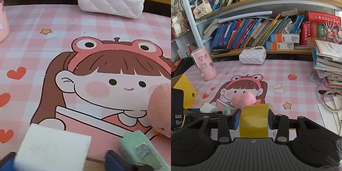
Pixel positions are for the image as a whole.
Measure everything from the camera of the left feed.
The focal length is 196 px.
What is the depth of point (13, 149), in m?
0.17
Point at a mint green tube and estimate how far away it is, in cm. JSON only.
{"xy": [143, 152], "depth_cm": 14.4}
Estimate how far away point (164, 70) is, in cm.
23.9
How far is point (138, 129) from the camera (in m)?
0.18
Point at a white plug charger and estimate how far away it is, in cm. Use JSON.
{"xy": [53, 160], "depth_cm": 13.7}
